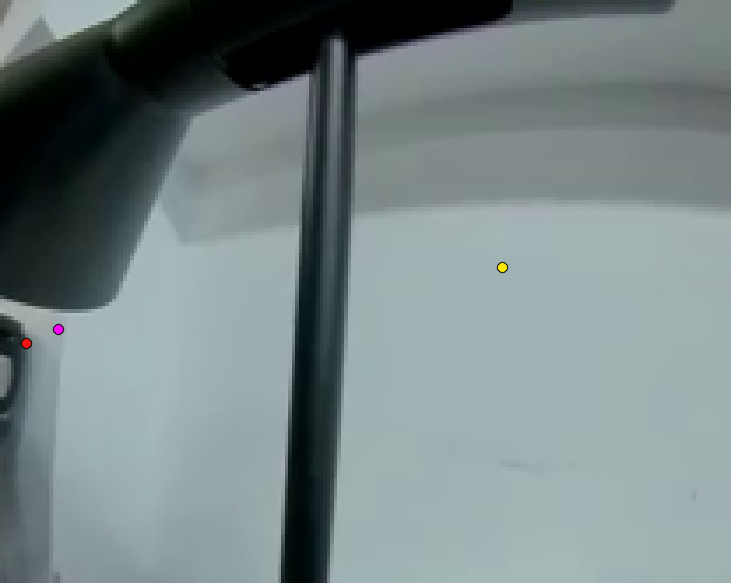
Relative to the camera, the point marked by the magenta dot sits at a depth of 0.552 m.
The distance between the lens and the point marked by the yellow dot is 0.485 m.
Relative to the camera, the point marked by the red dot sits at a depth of 0.599 m.
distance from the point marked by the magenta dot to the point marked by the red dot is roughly 0.125 m
